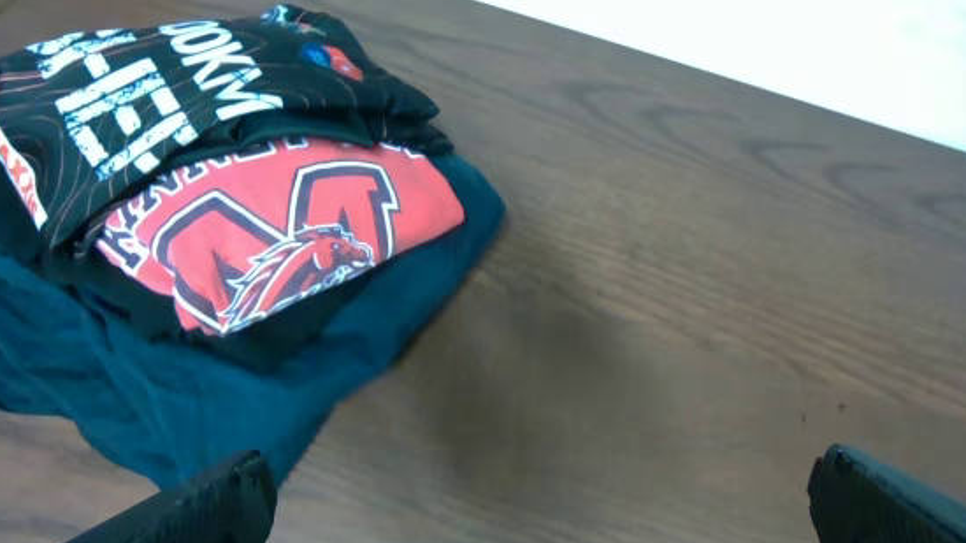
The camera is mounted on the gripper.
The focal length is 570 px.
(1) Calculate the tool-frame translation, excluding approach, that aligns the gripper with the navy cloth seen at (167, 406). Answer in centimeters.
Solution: Left: 19.9 cm, down: 12.1 cm
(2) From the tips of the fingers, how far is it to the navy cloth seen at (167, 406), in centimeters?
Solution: Approx. 28.6 cm
